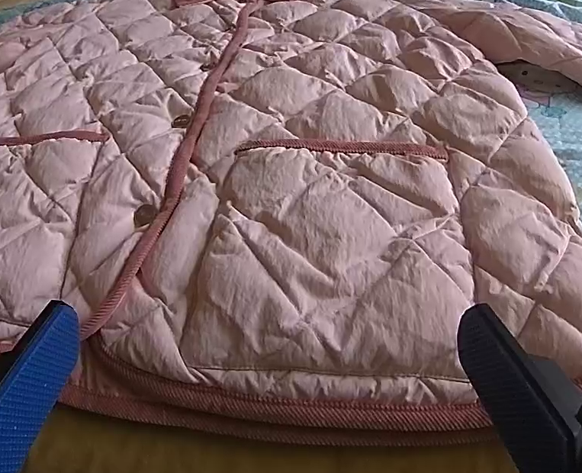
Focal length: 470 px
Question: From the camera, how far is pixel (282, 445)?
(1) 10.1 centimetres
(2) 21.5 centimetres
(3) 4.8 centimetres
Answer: 2

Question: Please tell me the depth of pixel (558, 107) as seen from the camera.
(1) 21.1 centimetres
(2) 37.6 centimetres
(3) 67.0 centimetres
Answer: 2

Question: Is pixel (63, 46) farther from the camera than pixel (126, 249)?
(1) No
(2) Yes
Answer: 2

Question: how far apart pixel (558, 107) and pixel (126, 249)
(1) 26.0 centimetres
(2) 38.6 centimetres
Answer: 2

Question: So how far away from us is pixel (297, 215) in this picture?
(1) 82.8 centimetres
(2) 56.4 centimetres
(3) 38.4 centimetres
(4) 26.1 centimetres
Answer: 4

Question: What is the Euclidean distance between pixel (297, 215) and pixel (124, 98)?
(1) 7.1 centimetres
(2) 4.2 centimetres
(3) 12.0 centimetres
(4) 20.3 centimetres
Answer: 4

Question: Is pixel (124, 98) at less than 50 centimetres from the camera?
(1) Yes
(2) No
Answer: 1

